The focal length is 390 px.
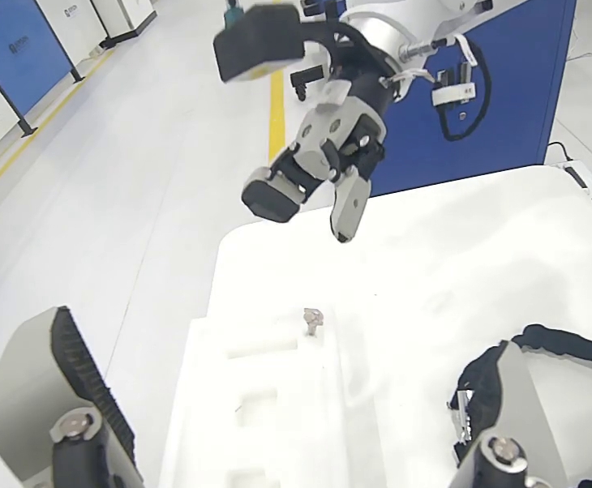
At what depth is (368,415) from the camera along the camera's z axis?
412mm

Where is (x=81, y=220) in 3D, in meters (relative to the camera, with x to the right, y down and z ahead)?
(-1.248, -0.137, 2.287)

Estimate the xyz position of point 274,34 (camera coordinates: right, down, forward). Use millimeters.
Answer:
(-13, -127, 263)

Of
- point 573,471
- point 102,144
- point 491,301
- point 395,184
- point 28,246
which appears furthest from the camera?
point 102,144

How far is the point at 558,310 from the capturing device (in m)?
0.458

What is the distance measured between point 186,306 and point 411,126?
1.021m

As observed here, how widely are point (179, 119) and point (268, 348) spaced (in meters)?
2.853

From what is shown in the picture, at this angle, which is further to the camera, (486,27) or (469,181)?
(486,27)

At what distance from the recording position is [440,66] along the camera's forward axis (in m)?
1.119

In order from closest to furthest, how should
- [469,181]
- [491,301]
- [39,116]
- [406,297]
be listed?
[491,301] → [406,297] → [469,181] → [39,116]

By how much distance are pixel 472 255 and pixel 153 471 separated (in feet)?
3.427

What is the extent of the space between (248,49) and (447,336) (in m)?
0.378

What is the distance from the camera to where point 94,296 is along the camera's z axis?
1.735 m

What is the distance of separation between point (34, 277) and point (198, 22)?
4382 millimetres

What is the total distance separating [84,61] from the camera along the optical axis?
17.867ft

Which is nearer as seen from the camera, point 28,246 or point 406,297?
point 406,297

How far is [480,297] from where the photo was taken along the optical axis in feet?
1.645

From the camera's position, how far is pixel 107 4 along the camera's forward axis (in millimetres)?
5466

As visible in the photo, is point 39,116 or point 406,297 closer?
point 406,297

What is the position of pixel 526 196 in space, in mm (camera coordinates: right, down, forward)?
(364, -75, 630)

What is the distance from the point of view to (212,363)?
483mm

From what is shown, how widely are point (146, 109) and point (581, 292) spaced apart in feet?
11.636

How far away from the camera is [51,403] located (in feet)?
0.255
